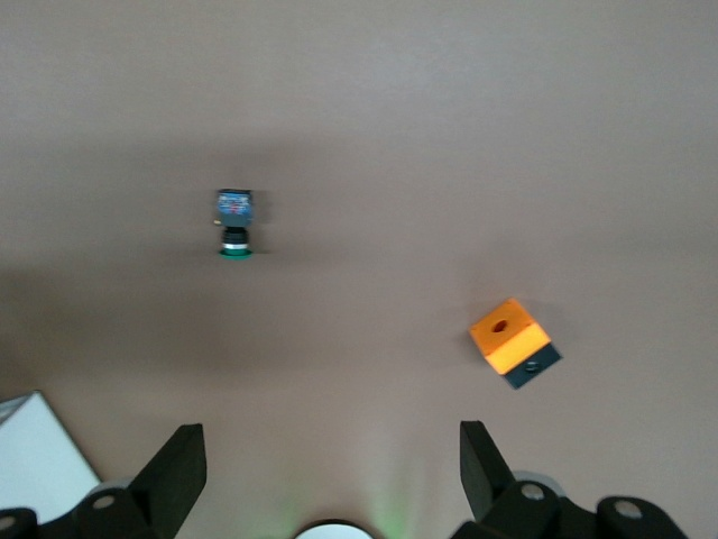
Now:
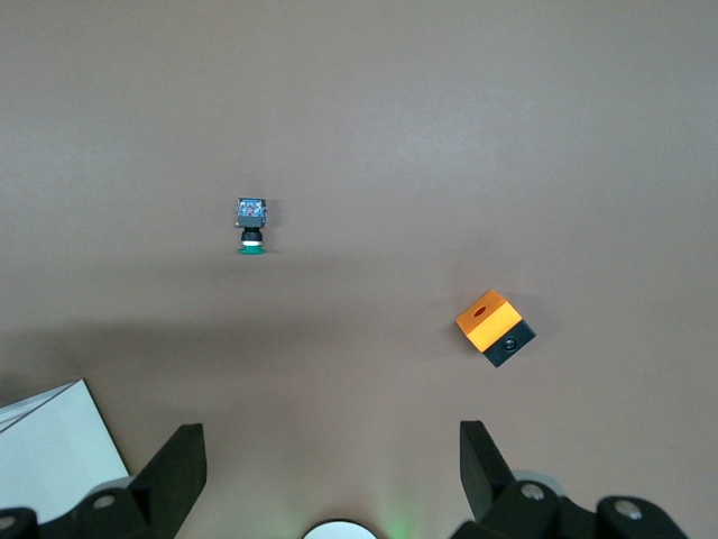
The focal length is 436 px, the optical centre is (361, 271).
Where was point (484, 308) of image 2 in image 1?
[504, 322]
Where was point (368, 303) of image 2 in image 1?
[372, 311]
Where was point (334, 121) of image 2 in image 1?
[339, 95]
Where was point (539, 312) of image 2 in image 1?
[563, 324]
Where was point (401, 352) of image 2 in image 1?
[406, 361]
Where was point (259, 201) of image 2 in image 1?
[244, 195]
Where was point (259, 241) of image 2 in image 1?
[245, 244]
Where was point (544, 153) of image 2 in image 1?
[590, 144]
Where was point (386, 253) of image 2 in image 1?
[395, 256]
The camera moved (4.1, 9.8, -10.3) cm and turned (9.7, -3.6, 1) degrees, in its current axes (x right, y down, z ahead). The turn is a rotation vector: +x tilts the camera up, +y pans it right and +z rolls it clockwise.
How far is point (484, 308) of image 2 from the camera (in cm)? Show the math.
Same point in image 1: (504, 322)
Lens distortion: small
With the camera's turn undone = (504, 322) rotated by (-9.7, 3.6, -1) degrees = (542, 398)
Parallax in y = 398 − 308 = 90 px
Pixels from centre = 398 − 271 = 127 px
Depth = (focal length × move down − pixels from centre × move ahead) ÷ parallax = (436 × 9.8 − 127 × (-10.3)) ÷ 90 = (4272.8 − (-1308.1)) ÷ 90 = 5580.9 ÷ 90 = 62.0 cm
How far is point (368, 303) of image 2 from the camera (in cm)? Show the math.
Same point in image 1: (372, 311)
Lens distortion: small
With the camera's turn undone = (372, 311) rotated by (-9.7, 3.6, -1) degrees = (402, 387)
Parallax in y = 387 − 303 = 84 px
Pixels from centre = 387 − 271 = 116 px
Depth = (focal length × move down − pixels from centre × move ahead) ÷ parallax = (436 × 9.8 − 116 × (-10.3)) ÷ 84 = (4272.8 − (-1194.8)) ÷ 84 = 5467.6 ÷ 84 = 65.1 cm
